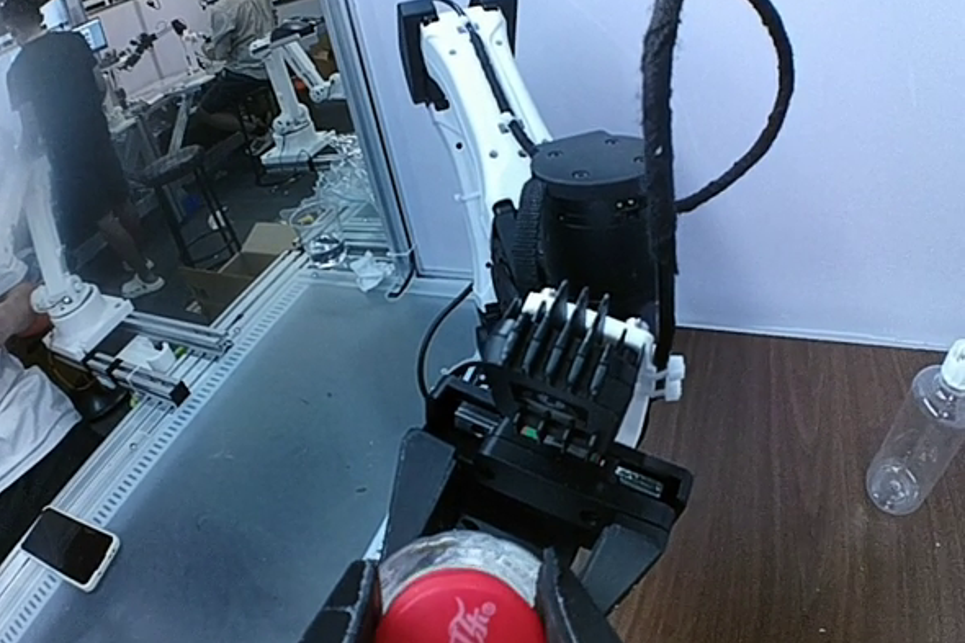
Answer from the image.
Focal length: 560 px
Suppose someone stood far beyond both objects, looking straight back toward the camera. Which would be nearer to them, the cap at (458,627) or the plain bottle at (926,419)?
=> the plain bottle
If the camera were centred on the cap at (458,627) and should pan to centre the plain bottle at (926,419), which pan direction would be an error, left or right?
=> left
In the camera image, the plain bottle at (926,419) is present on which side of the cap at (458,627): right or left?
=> right
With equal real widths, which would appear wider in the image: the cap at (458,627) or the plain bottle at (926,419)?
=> the cap
